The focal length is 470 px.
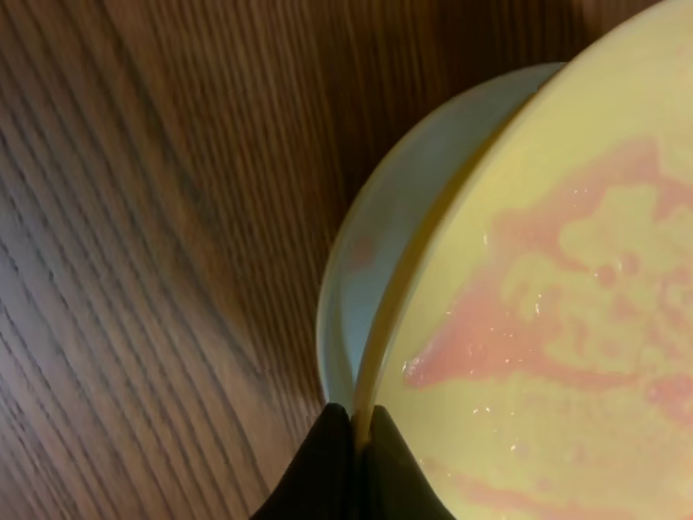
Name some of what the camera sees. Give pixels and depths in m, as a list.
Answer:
- pale blue plate (374, 253): 0.154 m

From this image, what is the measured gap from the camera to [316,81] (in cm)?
16.3

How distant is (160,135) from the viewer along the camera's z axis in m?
0.152

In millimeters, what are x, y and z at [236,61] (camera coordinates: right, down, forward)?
(-36, -65, 153)

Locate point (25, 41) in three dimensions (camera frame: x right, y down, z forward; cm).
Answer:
(-9.2, -6.3, 13.5)

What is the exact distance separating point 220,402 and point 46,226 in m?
0.088

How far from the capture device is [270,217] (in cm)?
17.0

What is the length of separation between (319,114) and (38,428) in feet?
0.487

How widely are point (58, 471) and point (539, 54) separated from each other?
24.3 cm

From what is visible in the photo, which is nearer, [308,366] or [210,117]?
[210,117]

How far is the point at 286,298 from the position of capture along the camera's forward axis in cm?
18.0

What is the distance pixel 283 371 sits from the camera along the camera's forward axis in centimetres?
18.8

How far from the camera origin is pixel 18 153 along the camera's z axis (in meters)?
0.142

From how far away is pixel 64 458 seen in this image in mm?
171

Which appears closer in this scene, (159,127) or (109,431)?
(159,127)

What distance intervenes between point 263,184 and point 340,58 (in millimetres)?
51

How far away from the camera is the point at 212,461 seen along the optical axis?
0.190 metres

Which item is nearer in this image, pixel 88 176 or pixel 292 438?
pixel 88 176
